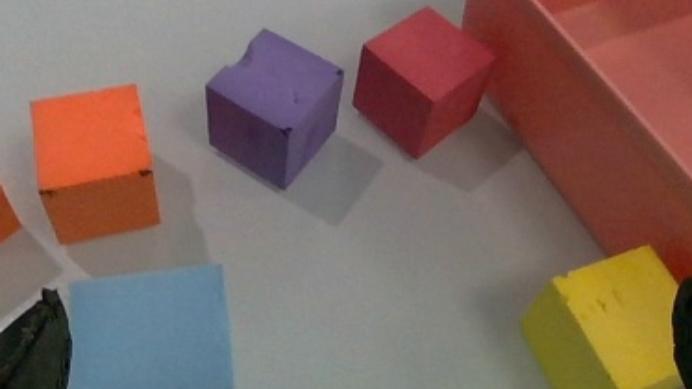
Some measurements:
> quick check: gripper to the left of the yellow cube seen at [594, 325]?
[1] Yes [2] No
[1]
> So the gripper's too close to the yellow cube seen at [594, 325] — which way should it move in the image, up or down?
[1] down [2] up
[2]
> gripper goes 40 centimetres forward, fingertips past the yellow cube seen at [594, 325]?
[1] No [2] Yes
[2]
